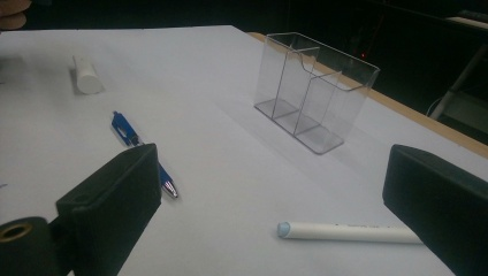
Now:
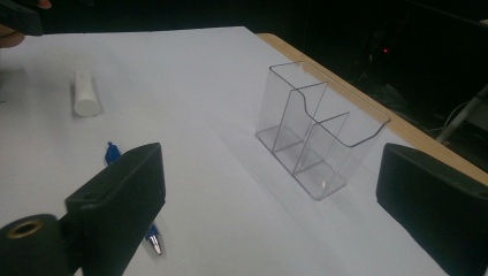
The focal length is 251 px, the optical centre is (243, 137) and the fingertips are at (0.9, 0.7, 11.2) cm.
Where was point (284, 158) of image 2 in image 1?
[284, 123]
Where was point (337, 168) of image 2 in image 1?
[334, 130]
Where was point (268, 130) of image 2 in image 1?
[266, 102]
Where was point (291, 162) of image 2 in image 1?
[291, 126]
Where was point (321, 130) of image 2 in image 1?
[319, 82]
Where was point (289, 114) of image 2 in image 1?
[286, 77]
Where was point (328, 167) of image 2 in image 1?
[325, 129]
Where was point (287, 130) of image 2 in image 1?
[283, 102]
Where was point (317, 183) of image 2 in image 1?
[317, 141]
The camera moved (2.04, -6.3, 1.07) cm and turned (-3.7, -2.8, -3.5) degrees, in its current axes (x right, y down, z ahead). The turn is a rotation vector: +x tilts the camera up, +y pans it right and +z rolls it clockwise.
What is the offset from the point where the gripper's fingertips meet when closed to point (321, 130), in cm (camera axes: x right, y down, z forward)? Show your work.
Same point in image 1: (319, 82)
Lens distortion: small
Corrected for the turn = (319, 82) rotated by (3.7, 2.8, 3.5) degrees = (338, 69)
Disparity in y = 69 − 130 = -61 px
Pixels from centre = 69 − 137 = -68 px
Depth = (focal length × move down − pixels from centre × move ahead) ÷ disparity = (251 × (-6.3) − (-68) × 1.07) ÷ (-61) = (-1581.3 − (-72.76)) ÷ (-61) = -1508.54 ÷ (-61) = 24.7 cm
Right of the camera = (x − centre x) × depth ÷ focal length = (321 − 243) × 24.7 ÷ 251 = 7.7 cm
Down from the camera = (y − centre y) × depth ÷ focal length = (130 − 137) × 24.7 ÷ 251 = -0.7 cm
From the fingertips = (right, down, depth) − fingertips = (7.7, -0.7, 24.7) − (0.9, 0.7, 11.2) = (6.8, -1.4, 13.5) cm
Is that point where the fingertips would close? no
